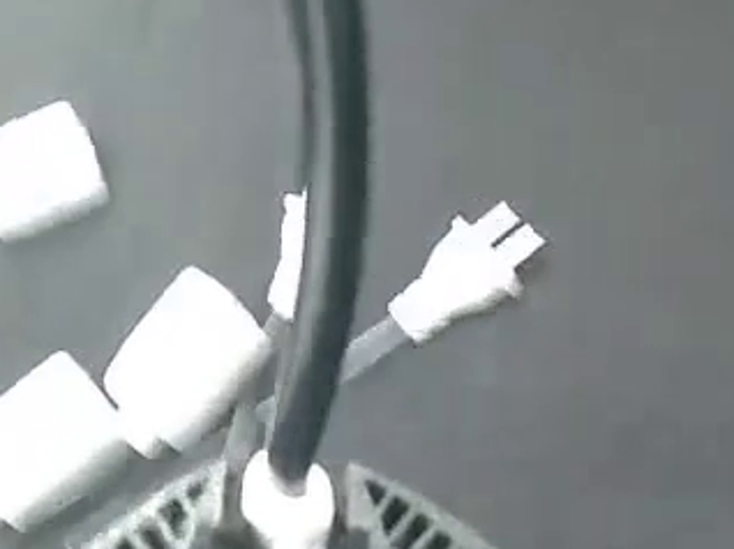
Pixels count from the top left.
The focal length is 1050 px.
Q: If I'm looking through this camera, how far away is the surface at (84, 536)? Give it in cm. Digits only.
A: 33.0
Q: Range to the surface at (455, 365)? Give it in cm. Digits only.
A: 32.7
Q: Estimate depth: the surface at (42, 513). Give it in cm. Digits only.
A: 33.7
